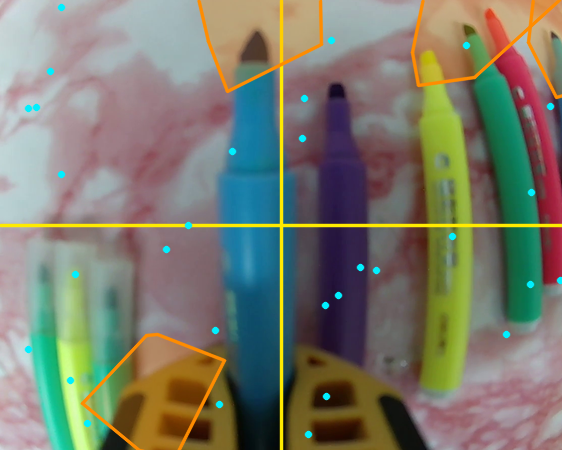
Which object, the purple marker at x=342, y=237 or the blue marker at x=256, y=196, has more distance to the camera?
the purple marker
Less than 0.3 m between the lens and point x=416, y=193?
yes
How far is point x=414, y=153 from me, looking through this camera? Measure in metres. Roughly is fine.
approx. 0.11 m
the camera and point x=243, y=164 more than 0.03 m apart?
yes
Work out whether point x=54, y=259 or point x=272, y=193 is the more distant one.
point x=54, y=259
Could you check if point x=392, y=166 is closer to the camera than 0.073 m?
no
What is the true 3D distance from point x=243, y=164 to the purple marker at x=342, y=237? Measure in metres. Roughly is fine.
approx. 0.05 m
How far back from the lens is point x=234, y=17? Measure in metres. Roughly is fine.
approx. 0.11 m
